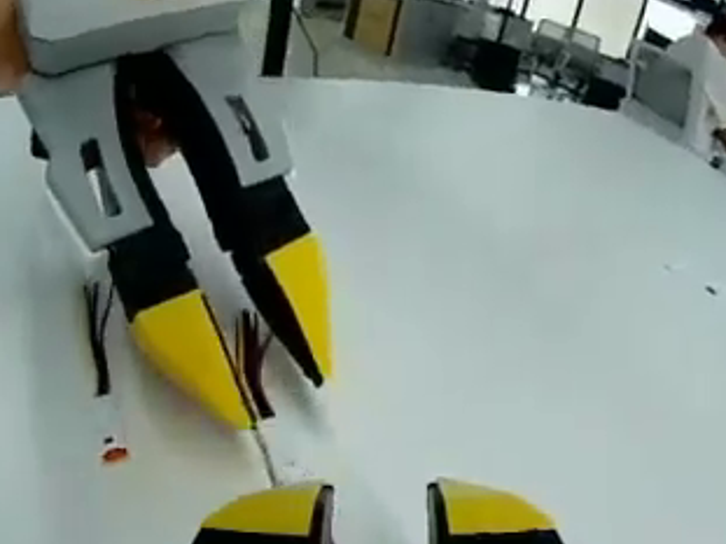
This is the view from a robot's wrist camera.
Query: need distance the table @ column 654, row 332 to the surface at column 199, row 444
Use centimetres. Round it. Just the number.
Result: 27
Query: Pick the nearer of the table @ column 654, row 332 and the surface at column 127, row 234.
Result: surface at column 127, row 234
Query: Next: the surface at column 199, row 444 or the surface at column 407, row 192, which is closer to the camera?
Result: surface at column 199, row 444
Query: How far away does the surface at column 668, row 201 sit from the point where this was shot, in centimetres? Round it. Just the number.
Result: 51
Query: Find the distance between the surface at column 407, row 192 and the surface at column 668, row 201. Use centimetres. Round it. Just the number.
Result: 37
